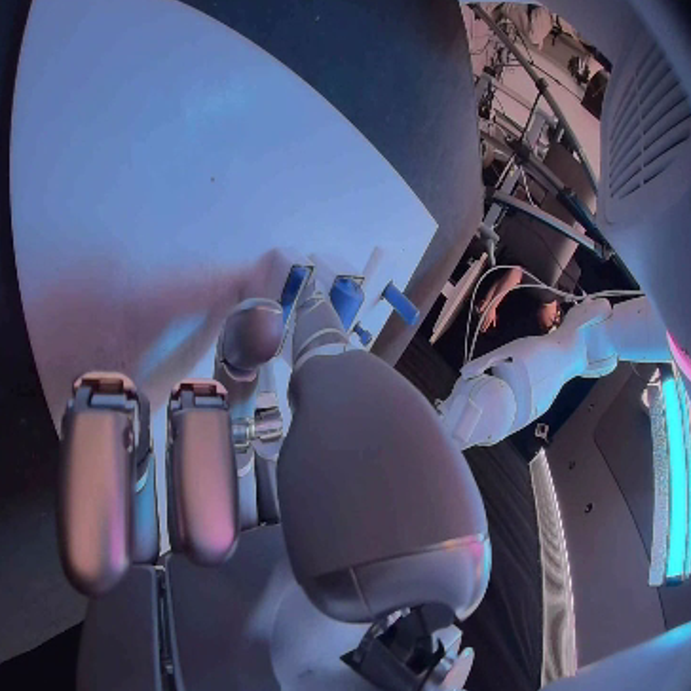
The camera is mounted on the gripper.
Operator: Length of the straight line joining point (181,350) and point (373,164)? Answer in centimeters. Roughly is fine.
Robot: Approx. 14 cm.
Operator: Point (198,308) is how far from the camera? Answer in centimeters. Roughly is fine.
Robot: Approx. 10 cm.
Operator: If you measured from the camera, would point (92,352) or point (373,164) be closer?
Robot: Point (92,352).
